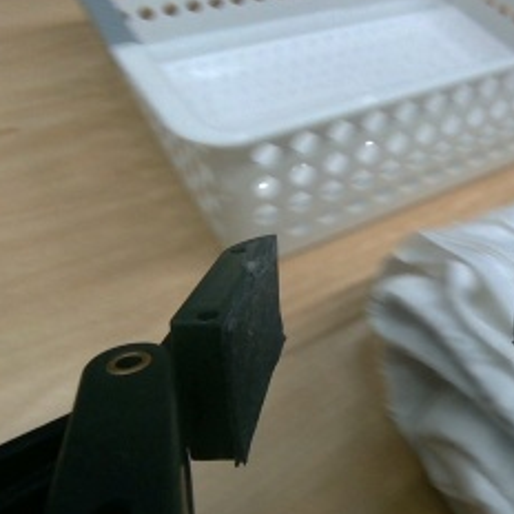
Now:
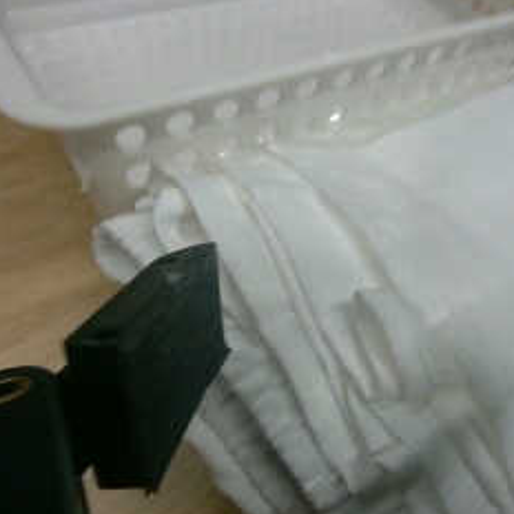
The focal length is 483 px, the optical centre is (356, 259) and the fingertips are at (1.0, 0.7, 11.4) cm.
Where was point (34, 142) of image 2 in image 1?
[144, 160]
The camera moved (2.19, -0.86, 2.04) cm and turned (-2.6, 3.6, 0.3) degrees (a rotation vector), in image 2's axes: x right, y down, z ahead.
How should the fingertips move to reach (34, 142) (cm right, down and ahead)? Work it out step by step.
Same point in image 1: (144, 160)
Lens distortion: small
Without the rotation = (144, 160) rotated by (2.6, -3.6, -0.3) degrees = (104, 135)
Disparity in x = 104 - 34 = 70 px
Pixels from centre = 104 - 356 = -252 px
Depth = (focal length · move right - pixels from centre · move ahead) / disparity = (483 · 2.19 - (-252) · 2.04) / 70 = (1057.77 - (-514.08)) / 70 = 1571.85 / 70 = 22.5 cm
Right of the camera ≈ -15.2 cm
Down from the camera ≈ -5.5 cm
From the fingertips = (right, down, depth) - fingertips = (-15.2, -5.5, 22.5) - (1.0, 0.7, 11.4) = (-16.2, -6.2, 11.1) cm
Between the fingers? no
